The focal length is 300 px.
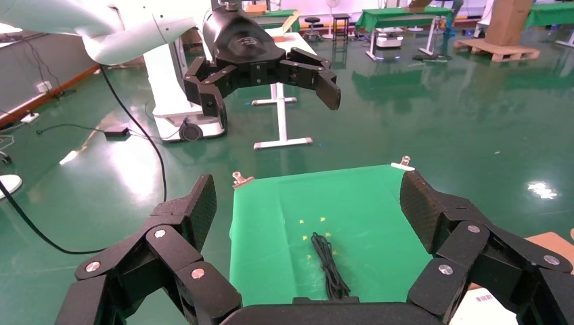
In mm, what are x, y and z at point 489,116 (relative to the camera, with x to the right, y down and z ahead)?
(947, -232, 1381)

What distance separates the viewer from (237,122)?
1.47m

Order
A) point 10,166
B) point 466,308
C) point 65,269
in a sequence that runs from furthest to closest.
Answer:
point 10,166 > point 65,269 > point 466,308

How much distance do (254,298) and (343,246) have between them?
248mm

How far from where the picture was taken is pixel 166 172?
1096 mm

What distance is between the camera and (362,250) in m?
0.72

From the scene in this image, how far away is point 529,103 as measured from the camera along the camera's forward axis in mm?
1495

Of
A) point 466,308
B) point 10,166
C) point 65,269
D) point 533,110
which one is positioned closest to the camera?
point 466,308

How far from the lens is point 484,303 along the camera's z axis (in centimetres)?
58.6

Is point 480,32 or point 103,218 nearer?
point 103,218

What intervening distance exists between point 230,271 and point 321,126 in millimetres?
880

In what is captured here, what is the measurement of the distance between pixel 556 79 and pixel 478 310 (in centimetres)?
193.3

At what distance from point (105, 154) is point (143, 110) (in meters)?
0.55

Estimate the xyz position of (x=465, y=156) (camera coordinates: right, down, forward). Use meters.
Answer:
(0.654, -0.034, 1.088)

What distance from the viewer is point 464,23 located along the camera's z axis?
11.637 feet

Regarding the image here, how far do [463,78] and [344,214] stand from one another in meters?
1.63

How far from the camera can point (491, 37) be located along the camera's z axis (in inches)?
101.59

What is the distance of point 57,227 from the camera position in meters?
0.86

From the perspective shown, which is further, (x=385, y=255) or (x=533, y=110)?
(x=533, y=110)

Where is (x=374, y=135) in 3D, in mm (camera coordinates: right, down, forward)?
(373, -134, 1286)

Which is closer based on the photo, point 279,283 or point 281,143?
point 279,283

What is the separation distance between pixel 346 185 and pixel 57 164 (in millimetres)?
1139

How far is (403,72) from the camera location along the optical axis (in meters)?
2.08
